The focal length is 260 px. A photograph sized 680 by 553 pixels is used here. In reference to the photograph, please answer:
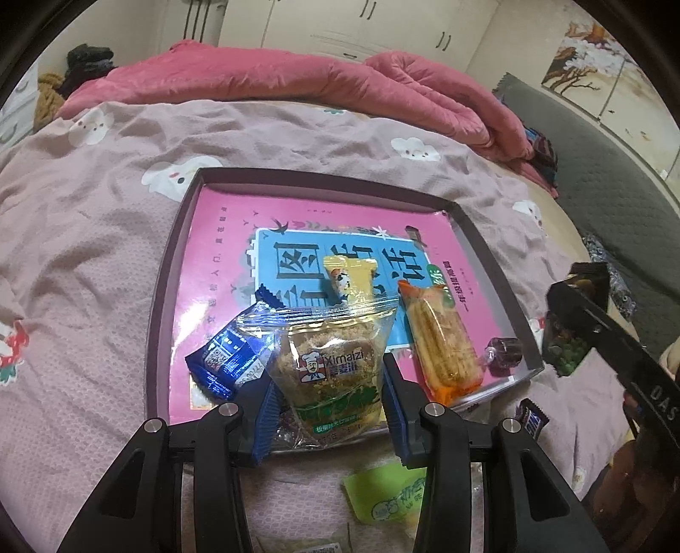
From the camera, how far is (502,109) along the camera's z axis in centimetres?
63.6

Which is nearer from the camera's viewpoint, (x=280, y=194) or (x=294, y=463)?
(x=294, y=463)

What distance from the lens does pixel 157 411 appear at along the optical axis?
101mm

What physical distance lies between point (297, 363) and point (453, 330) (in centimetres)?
13.2

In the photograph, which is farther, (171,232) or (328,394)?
(171,232)

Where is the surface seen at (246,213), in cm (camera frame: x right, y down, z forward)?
(-7.9, -6.9, 21.8)

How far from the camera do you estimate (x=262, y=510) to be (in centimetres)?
10.1

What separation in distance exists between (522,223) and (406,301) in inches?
12.98

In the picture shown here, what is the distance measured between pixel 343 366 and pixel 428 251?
20.6 cm

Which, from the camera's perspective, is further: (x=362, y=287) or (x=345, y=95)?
(x=345, y=95)

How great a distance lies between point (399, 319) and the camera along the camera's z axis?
0.20m

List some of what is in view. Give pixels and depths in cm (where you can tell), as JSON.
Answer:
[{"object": "small yellow packet", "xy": [351, 277], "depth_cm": 17.4}, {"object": "long orange packet", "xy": [442, 340], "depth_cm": 16.8}, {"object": "tray", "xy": [164, 294], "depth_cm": 13.7}, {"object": "pink bed sheet", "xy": [85, 255]}, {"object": "chocolate bar", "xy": [531, 419], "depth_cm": 16.1}, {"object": "little dark candy", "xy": [504, 355], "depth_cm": 18.3}]

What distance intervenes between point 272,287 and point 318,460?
0.12m

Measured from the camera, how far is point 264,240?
20.8cm

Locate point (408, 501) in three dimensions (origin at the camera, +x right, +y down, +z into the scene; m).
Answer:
(0.045, 0.129, 0.118)

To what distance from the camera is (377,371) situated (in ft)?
0.33

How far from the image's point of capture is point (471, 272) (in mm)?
263

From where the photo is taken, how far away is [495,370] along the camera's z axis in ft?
0.63
